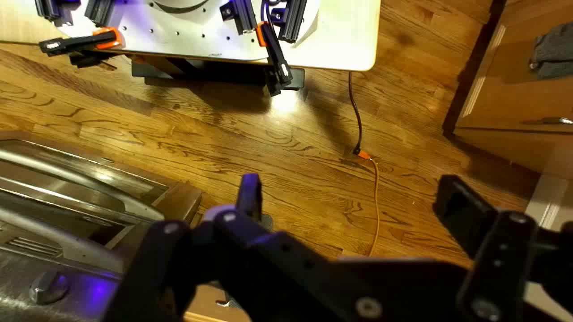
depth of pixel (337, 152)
Close to 1.560 meters.

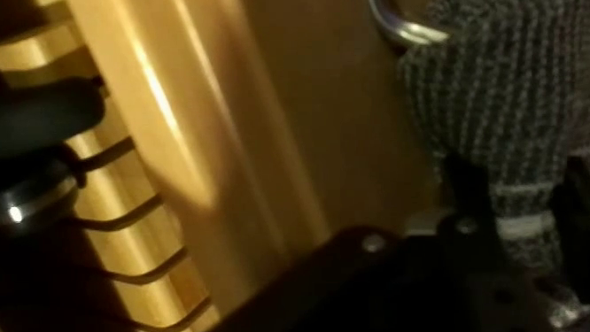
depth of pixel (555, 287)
Close to 0.151 meters.

